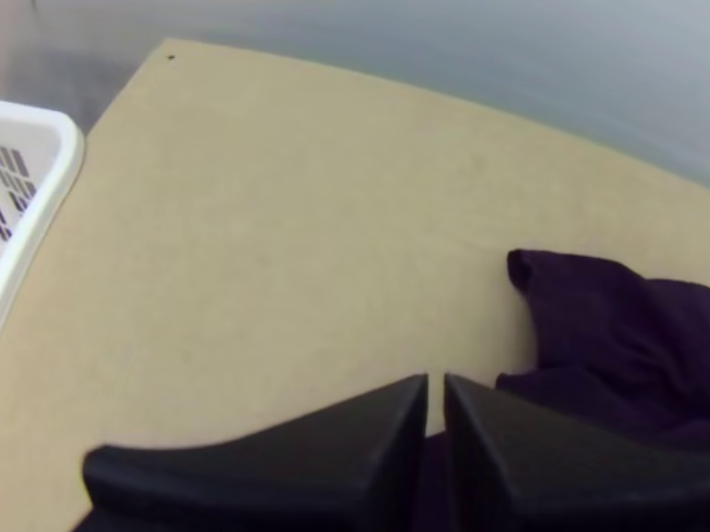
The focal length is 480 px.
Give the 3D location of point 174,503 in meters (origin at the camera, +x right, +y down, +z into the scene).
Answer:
(-0.019, 0.023, 0.041)

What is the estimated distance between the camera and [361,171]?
33.9 centimetres

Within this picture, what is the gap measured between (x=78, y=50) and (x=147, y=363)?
60.8 cm

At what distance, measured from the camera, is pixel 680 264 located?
32.3cm

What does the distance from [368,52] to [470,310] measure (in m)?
0.352

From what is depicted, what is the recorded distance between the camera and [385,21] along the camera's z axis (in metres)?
0.469

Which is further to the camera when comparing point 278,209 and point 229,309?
point 278,209

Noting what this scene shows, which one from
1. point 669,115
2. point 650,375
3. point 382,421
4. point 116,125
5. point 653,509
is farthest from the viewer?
point 669,115

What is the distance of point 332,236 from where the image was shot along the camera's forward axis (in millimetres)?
311

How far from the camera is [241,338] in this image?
27.4 cm

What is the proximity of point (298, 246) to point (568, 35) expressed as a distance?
1.164 feet

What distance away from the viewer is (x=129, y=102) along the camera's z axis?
36.0cm

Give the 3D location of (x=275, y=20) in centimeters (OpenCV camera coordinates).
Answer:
(-10.1, -28.2, 50.1)

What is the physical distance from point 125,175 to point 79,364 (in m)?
0.141

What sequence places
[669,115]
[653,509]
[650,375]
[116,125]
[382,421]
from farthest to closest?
[669,115] → [116,125] → [650,375] → [382,421] → [653,509]

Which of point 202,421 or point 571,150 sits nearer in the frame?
point 202,421

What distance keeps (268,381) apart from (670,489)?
9.67 inches

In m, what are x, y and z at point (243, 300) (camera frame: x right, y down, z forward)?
(-0.068, 0.021, 0.285)

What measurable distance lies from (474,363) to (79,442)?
0.242 m

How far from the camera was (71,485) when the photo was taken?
0.724ft

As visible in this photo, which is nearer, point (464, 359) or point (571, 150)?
point (464, 359)

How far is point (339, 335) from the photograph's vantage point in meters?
0.279

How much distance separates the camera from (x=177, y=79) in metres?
0.374
